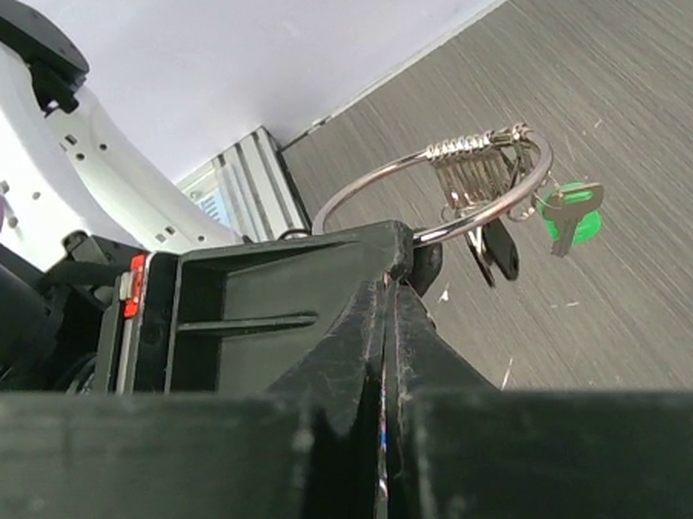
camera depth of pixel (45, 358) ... 244 millimetres
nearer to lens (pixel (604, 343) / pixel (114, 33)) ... Pixel (604, 343)
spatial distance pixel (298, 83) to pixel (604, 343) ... 532 millimetres
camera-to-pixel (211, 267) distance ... 200 millimetres
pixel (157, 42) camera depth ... 727 millimetres
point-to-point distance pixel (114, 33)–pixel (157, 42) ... 48 millimetres
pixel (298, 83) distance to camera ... 831 millimetres
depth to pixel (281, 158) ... 837 millimetres
